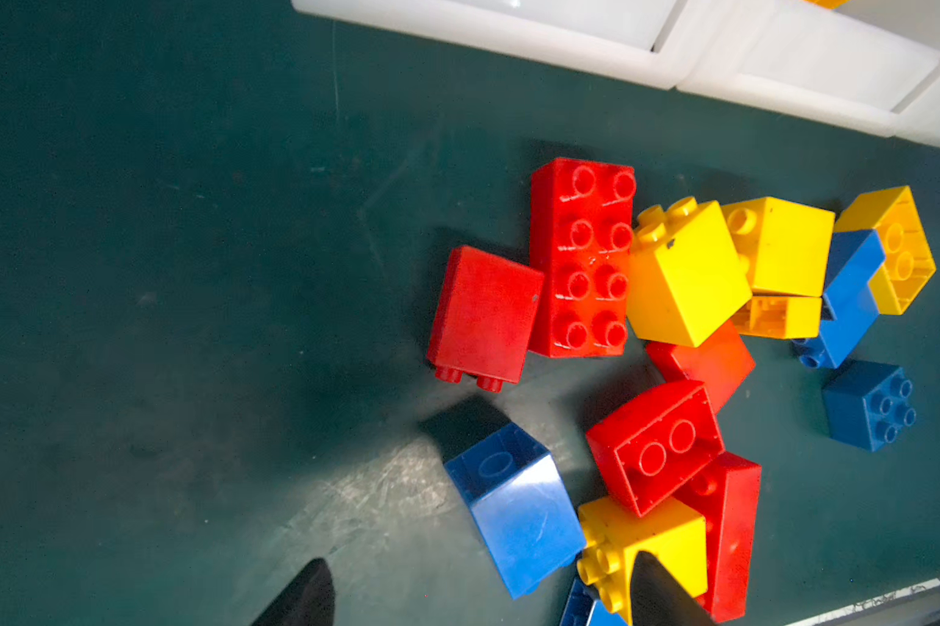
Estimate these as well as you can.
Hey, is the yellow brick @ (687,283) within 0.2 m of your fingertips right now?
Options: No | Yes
Yes
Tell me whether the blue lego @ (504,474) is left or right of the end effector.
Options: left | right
right
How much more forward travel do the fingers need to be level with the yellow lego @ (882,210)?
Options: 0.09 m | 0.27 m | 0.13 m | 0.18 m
0.13 m
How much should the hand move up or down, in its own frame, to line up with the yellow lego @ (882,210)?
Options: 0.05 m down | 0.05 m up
0.05 m up
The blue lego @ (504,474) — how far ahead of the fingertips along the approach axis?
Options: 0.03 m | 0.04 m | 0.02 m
0.04 m
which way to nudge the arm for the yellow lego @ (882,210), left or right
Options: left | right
right
